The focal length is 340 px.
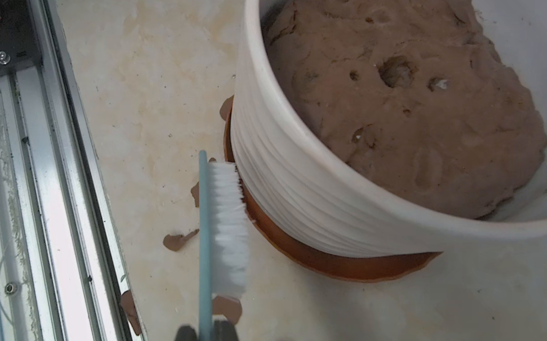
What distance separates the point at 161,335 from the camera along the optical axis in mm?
278

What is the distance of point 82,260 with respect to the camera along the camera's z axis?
0.281 m

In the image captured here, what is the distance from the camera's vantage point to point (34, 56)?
0.307 metres

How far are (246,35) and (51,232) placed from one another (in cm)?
24.8

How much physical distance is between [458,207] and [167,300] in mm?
218

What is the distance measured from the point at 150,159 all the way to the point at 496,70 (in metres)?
0.268

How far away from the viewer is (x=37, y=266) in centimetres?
27.0

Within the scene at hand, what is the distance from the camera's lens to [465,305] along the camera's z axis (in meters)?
0.328

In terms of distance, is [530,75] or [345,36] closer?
[345,36]

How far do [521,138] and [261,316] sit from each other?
0.687ft

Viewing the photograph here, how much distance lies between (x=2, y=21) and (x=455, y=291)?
50.3cm

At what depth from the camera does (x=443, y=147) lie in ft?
0.734

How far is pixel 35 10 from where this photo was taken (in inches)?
12.81

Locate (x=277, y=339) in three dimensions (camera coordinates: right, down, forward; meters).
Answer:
(-0.001, 0.125, 0.295)

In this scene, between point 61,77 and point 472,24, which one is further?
point 61,77

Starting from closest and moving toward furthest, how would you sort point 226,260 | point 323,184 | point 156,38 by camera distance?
point 226,260
point 323,184
point 156,38

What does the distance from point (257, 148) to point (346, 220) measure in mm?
57

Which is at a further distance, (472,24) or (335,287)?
(335,287)

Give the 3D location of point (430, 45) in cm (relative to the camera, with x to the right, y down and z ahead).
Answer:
(9.8, -7.7, 24.2)

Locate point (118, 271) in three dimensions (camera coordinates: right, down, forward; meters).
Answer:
(-0.136, 0.083, 0.285)

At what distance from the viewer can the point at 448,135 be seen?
0.743ft

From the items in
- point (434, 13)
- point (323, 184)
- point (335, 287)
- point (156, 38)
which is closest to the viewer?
point (323, 184)

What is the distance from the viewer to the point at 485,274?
1.106ft
